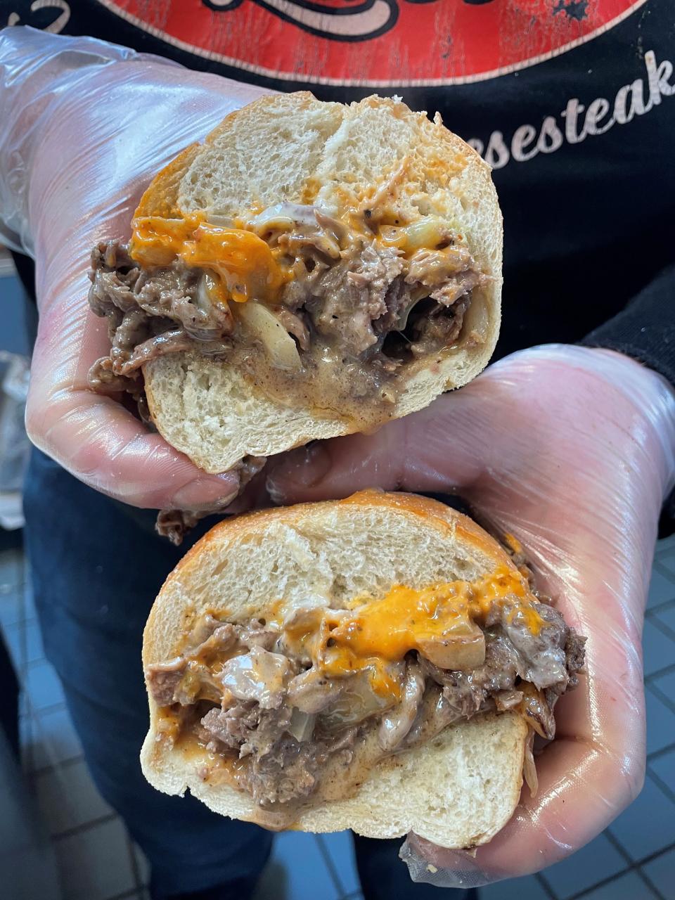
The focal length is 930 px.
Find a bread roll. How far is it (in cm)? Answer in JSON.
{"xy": [337, 574], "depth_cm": 21.5}
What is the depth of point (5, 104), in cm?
24.7
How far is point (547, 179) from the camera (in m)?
0.277
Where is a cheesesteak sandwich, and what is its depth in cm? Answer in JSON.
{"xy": [353, 671], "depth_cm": 20.1}
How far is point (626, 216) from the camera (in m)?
0.285
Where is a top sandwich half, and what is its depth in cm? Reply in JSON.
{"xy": [302, 276], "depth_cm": 20.3}
